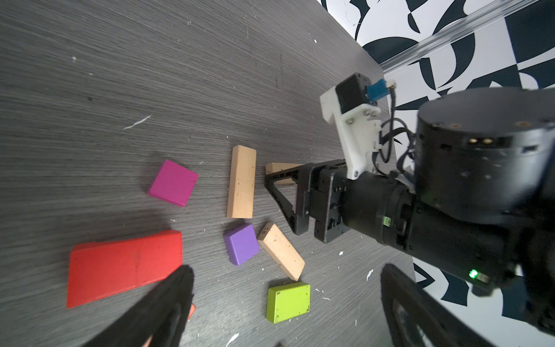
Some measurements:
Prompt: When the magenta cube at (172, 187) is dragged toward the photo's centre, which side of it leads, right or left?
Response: right

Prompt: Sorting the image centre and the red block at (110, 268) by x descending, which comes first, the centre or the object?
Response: the centre

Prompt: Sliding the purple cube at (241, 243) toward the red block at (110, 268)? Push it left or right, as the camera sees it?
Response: left

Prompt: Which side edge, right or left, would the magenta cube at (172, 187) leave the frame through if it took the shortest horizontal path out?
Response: left

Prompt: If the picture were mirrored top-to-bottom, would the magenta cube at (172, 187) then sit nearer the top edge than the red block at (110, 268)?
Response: no

